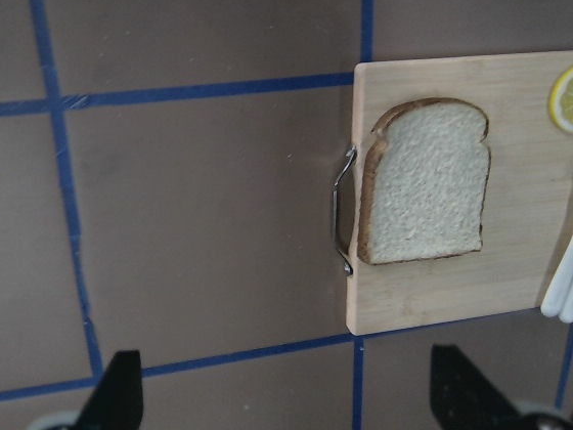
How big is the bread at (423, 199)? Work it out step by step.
Actual span ≈ 13.3 cm
Endpoints: (418, 258), (432, 98)
Span in the image = √((432 − 418)² + (258 − 98)²) = 161 px
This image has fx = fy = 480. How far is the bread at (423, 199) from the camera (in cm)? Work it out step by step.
Depth = focal length × actual span ÷ span in the image = 480 × 13.3 ÷ 161 = 39.7 cm
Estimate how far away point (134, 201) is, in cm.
37.2
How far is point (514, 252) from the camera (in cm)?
43.6
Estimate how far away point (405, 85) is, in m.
0.371
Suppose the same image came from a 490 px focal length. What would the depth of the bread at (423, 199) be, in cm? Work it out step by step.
Depth = focal length × actual span ÷ span in the image = 490 × 13.3 ÷ 161 = 40.5 cm
